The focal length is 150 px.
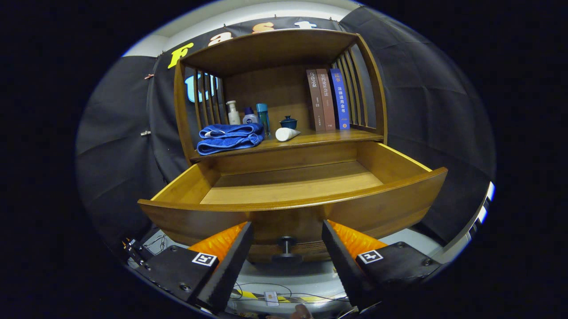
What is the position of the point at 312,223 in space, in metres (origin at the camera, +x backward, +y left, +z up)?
(-0.139, -0.026, -0.069)

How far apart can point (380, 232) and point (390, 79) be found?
3.553ft

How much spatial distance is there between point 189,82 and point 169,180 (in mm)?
1004

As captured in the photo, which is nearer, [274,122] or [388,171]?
[388,171]

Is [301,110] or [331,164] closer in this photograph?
[331,164]

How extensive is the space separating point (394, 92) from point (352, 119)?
2.011 ft

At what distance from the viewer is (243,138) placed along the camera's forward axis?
36.1 centimetres

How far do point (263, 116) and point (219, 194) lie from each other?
1.126 feet

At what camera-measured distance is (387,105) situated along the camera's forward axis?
740mm

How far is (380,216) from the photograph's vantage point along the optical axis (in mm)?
141

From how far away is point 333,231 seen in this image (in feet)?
0.37

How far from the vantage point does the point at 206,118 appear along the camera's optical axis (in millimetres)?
438

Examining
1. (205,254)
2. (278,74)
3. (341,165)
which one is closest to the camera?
(205,254)

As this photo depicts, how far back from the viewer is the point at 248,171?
18.88 inches

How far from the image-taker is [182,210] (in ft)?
0.44

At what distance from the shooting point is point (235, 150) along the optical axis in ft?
1.16

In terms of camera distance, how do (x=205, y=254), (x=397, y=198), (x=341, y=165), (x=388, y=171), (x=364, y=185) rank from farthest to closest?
(x=341, y=165) > (x=364, y=185) > (x=388, y=171) > (x=397, y=198) > (x=205, y=254)

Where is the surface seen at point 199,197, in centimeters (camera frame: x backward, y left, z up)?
(-33.7, 23.9, -10.2)

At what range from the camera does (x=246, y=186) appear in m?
0.40

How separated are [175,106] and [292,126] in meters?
0.42

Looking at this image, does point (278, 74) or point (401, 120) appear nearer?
point (278, 74)

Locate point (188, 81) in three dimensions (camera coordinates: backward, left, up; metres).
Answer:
(-0.771, 0.807, 0.786)

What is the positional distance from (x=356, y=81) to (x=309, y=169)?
15.12 inches
